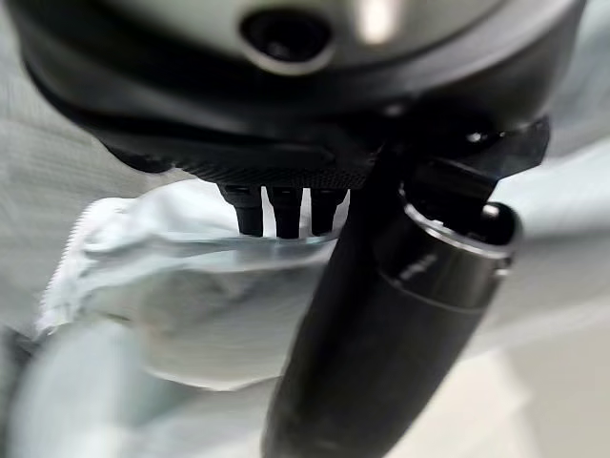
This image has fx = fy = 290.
Q: How far from the camera would you say pixel <357, 310> is?
[a] 62 mm
[b] 232 mm
[c] 32 mm
[d] 120 mm
A: [a] 62 mm
Q: Find how much deeper pixel <137, 164> is than pixel <375, 335> in this image.
[a] 50 mm
[b] 76 mm
A: [b] 76 mm
Q: So how far is pixel <137, 164> from pixel <299, 156>?
[a] 111 mm
[b] 50 mm
A: [a] 111 mm
Q: Which one is deeper in the image, pixel <486, 87> or pixel <287, 431>?
[a] pixel <287, 431>
[b] pixel <486, 87>
A: [a] pixel <287, 431>
